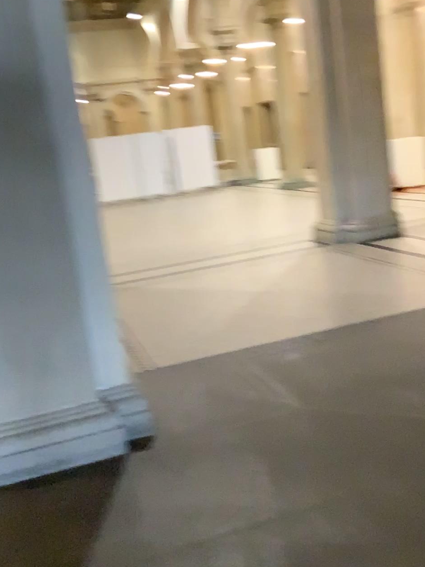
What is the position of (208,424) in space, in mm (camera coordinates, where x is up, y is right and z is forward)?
(-780, -20, 4006)

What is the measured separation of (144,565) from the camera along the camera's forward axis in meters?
2.73

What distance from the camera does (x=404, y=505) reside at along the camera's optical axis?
287 cm

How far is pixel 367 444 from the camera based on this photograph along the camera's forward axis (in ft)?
11.3

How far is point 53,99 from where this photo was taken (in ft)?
11.8

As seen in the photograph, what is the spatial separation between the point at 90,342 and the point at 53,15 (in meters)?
1.67

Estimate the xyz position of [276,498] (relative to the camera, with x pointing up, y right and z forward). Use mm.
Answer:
(-921, 274, 3086)

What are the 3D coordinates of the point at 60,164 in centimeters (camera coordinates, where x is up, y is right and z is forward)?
(59, -75, 358)

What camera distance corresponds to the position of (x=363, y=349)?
4818 mm

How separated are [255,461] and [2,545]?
1.18 metres

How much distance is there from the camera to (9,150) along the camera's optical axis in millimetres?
3486

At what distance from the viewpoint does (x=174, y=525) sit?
299 centimetres

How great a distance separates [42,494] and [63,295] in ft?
3.16

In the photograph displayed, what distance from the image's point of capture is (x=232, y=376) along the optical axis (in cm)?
469

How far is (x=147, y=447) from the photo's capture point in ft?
12.5
